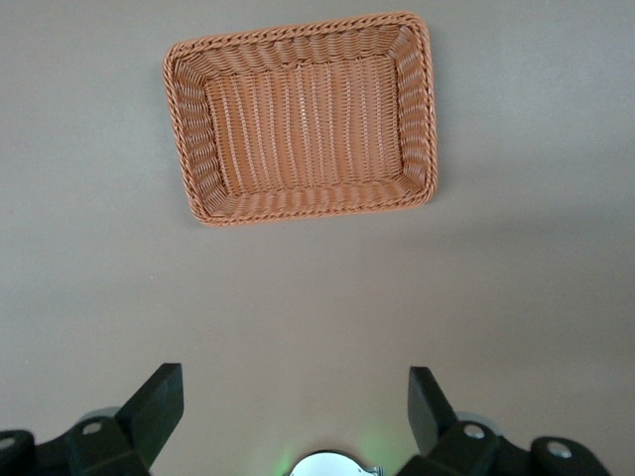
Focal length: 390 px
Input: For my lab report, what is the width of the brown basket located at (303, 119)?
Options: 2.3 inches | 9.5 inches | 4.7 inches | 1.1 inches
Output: 9.5 inches
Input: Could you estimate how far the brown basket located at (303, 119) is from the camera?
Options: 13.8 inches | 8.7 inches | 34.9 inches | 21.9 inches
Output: 21.9 inches
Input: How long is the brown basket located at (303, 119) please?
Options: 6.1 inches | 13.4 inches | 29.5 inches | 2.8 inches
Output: 13.4 inches
